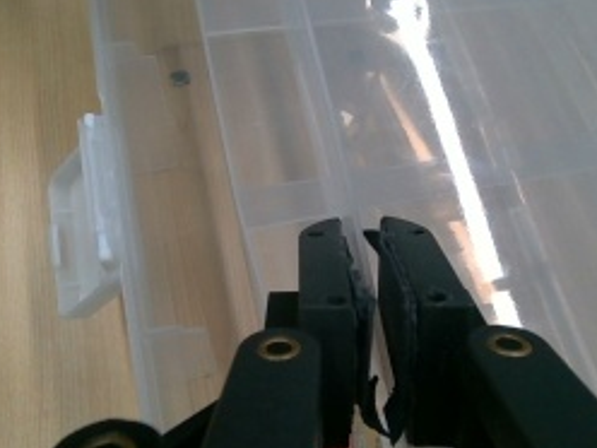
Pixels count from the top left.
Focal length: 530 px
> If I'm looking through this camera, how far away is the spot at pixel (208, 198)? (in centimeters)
roughly 30.5cm
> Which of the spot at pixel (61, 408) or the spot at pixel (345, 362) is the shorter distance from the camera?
the spot at pixel (345, 362)
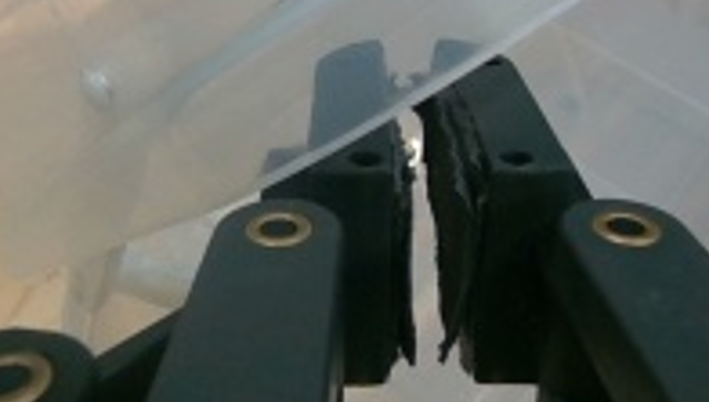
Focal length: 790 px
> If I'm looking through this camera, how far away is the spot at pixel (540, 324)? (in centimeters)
roughly 8.9cm
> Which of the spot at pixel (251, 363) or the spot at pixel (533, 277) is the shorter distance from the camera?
the spot at pixel (251, 363)
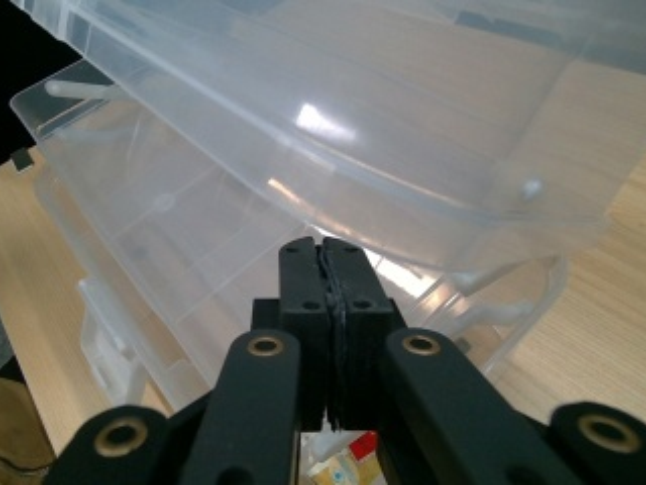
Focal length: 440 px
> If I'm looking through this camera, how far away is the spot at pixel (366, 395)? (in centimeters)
roughly 8.1cm
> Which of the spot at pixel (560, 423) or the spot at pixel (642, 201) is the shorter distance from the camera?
the spot at pixel (560, 423)
